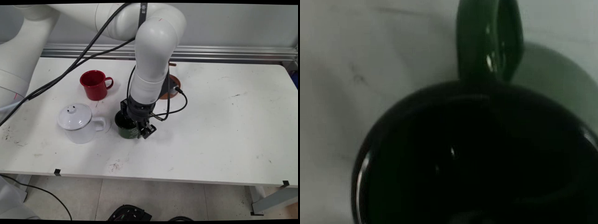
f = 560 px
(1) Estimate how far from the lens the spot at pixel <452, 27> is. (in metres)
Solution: It's 0.246 m away.
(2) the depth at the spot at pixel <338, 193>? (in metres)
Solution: About 0.294 m from the camera.
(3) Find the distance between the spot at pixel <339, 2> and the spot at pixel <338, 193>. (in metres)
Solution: Roughly 0.098 m in a straight line.
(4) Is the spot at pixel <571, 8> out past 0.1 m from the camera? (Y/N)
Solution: Y
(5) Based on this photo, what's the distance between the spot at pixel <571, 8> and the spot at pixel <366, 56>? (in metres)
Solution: Close to 0.096 m.
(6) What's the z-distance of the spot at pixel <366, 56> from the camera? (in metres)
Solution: Maybe 0.263 m.
